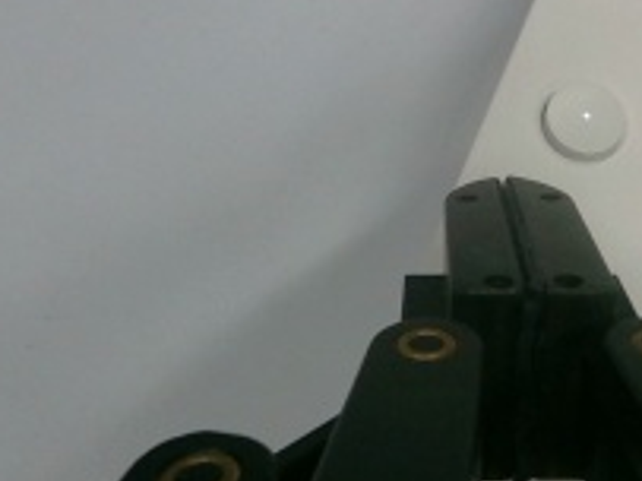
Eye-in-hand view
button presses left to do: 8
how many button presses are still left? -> there are 8 button presses left.
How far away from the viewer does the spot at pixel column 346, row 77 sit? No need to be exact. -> 17 cm or so.
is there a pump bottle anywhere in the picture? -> no, there isn't one
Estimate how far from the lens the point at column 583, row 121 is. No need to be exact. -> About 12 cm.
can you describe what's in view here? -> a dark gripper with its two fingers pressed together reaches in from the bottom right, with brass-coloured rings at its joints. behind it is a plain pale grey surface, and a whiter surface on the right has a small round, shiny white thing on it.
